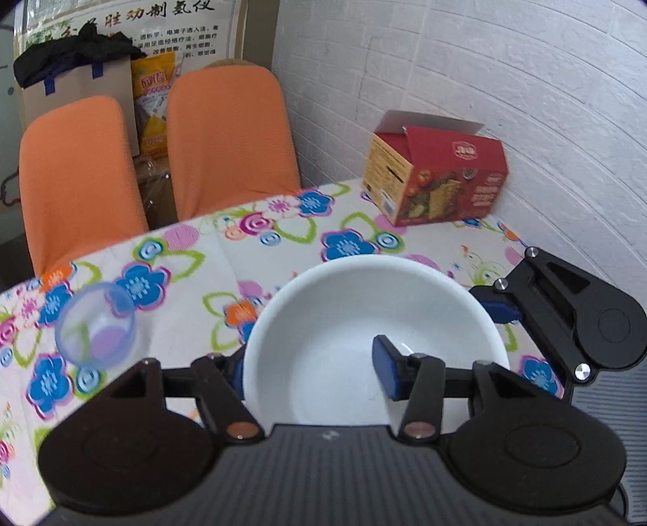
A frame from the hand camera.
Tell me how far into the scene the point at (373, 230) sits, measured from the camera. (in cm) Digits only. 44.7
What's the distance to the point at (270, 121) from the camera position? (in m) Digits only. 0.793
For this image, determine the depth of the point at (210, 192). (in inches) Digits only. 30.7
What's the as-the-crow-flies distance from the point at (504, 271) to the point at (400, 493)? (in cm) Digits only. 46.9
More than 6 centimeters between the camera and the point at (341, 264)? Yes.
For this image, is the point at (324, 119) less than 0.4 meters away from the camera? No.
